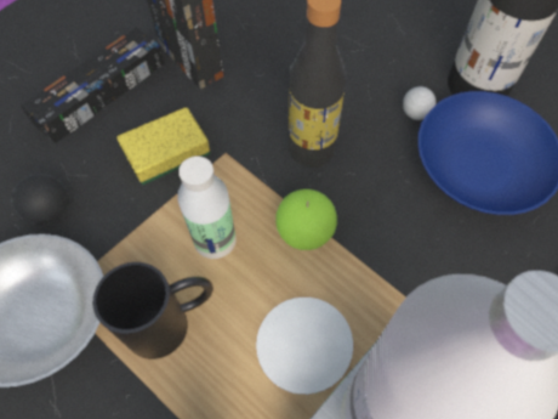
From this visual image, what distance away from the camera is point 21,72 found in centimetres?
73.6

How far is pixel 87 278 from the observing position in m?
0.576

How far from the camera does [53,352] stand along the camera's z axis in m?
0.550

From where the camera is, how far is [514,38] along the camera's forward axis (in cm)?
59.3

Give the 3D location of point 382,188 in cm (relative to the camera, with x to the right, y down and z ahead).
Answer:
(13.0, -2.6, 64.8)

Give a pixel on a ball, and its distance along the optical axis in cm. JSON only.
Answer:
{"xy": [419, 102], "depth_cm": 66.4}

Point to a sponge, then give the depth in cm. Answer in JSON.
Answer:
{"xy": [164, 145], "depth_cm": 64.3}

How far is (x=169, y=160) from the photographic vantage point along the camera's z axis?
25.17 inches

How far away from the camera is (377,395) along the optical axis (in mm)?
280

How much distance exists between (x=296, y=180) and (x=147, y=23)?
0.337m

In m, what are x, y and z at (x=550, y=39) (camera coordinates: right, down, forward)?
(0.412, -0.258, 0.769)

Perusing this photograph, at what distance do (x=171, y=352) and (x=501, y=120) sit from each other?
50.0cm

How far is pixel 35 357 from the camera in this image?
549mm

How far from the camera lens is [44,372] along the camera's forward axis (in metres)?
0.521
